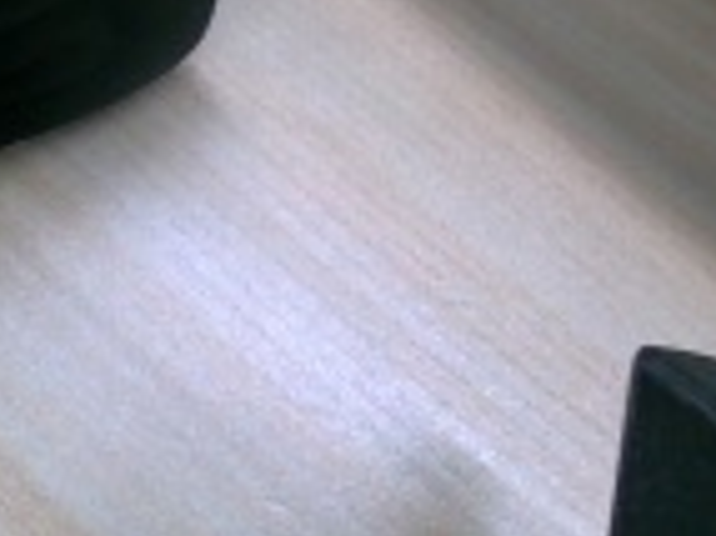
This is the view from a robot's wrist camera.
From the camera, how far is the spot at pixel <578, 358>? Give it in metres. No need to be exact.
Close to 0.14 metres.

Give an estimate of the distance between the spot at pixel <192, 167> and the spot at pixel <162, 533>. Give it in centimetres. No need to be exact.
Around 5 centimetres, point to point.

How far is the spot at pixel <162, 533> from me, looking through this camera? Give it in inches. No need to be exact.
That's 5 inches.

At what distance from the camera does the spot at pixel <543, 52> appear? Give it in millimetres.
I'd estimate 151 millimetres.

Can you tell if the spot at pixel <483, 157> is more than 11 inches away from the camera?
No.

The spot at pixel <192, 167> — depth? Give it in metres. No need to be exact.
About 0.14 metres.

